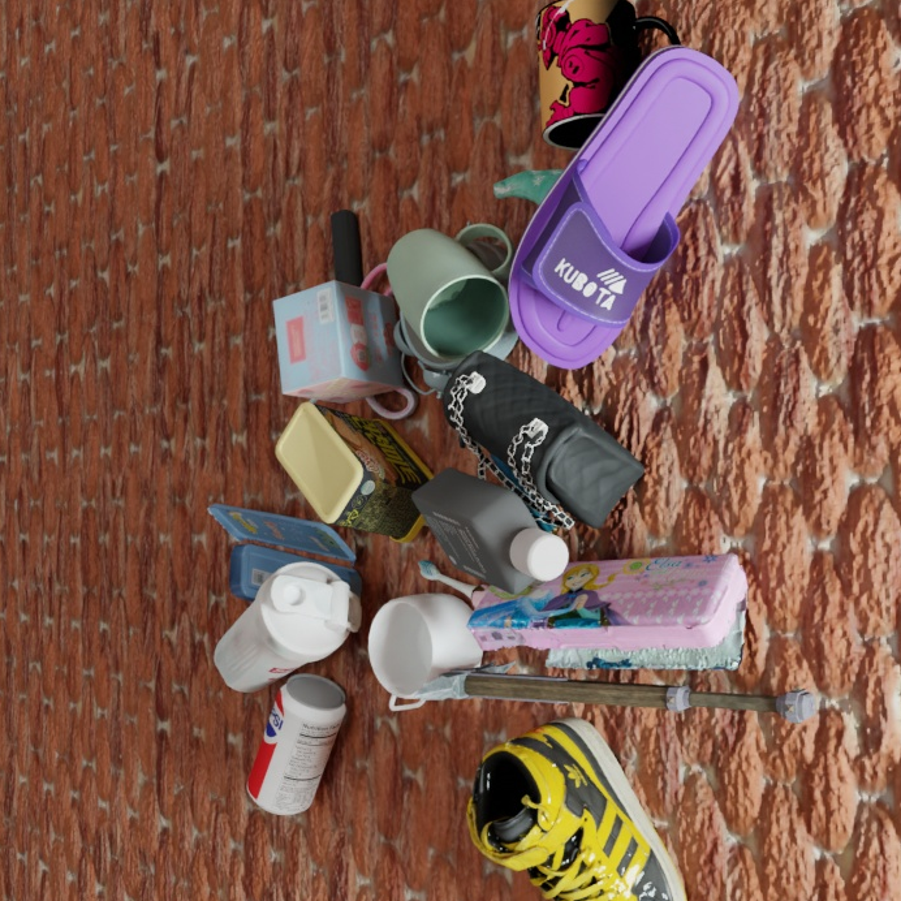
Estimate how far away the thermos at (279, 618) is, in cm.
119.9
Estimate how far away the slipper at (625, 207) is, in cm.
92.0
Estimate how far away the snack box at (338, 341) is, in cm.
113.5
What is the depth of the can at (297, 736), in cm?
122.1
